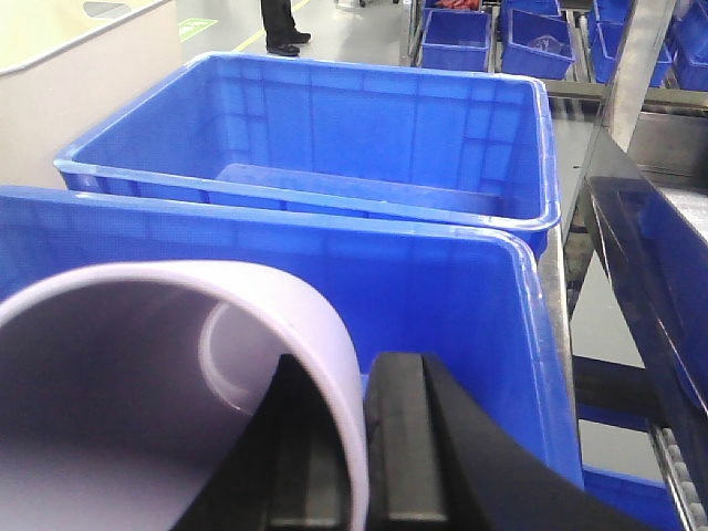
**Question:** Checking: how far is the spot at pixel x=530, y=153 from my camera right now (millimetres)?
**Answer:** 524

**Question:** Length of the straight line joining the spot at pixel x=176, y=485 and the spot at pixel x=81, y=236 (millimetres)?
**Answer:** 330

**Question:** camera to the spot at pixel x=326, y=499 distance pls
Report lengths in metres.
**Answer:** 0.081

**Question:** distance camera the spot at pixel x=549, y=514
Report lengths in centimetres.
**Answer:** 6.8

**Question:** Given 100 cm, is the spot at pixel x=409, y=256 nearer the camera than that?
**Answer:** yes

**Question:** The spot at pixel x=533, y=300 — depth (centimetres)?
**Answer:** 32.6

